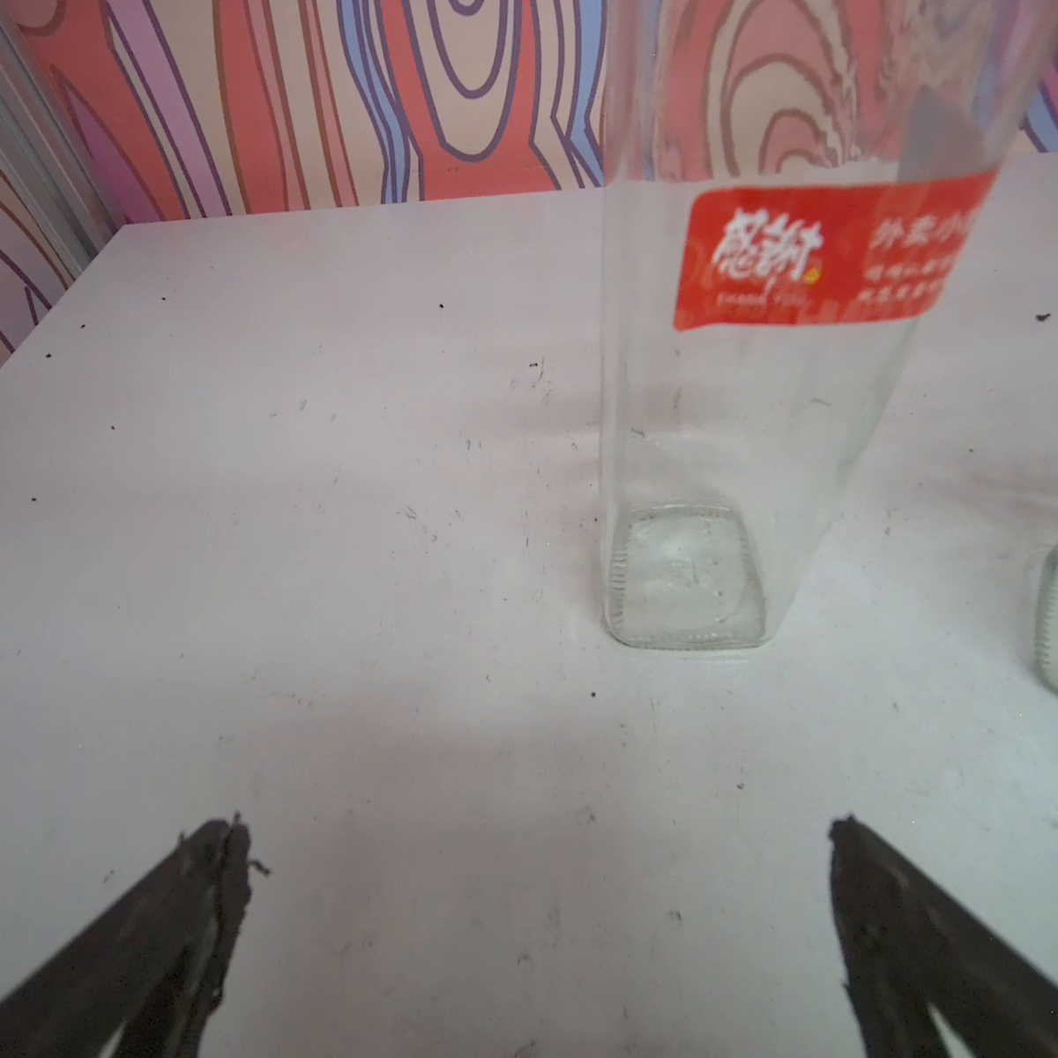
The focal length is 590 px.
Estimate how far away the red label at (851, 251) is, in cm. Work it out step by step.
Actual size ≈ 4.2 cm
Edges: (683, 262), (962, 244)
Apparent size = √((962 - 683)² + (262 - 244)²) = 280 px
Depth = focal length × actual size / apparent size = 590 × 4.2 / 280 = 8.8 cm
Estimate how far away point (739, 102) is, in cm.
7.3
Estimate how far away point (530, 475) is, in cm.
23.3
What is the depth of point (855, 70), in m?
0.071
